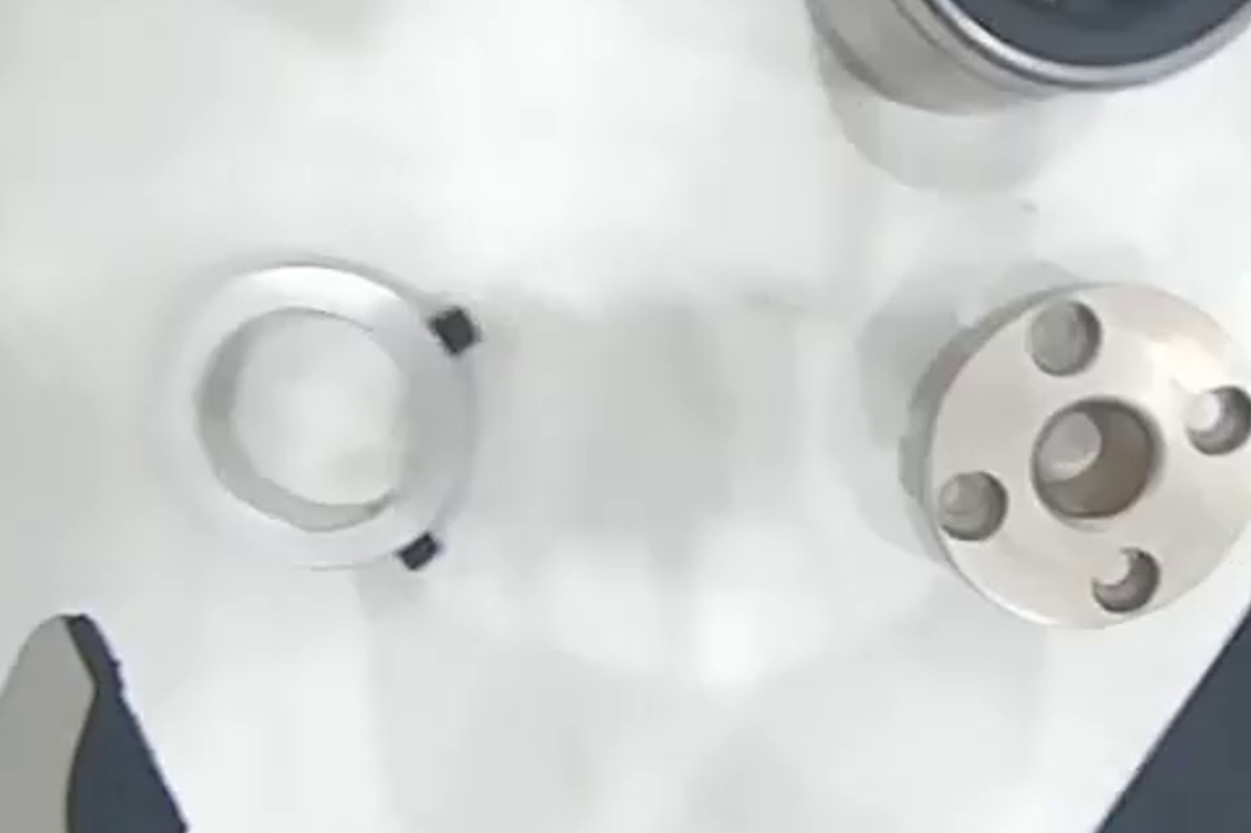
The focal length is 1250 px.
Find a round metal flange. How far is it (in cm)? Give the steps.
Position in the image: (1085, 463)
Opposite edges: (1029, 302), (1151, 608)
Apparent size = √((1151 - 1029)² + (608 - 302)²) = 329 px
Real size ≈ 5.6 cm
Depth = focal length × real size / apparent size = 1250 × 5.6 / 329 = 21.3 cm
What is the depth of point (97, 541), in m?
0.22
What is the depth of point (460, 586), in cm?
22.3
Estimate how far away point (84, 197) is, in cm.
19.8
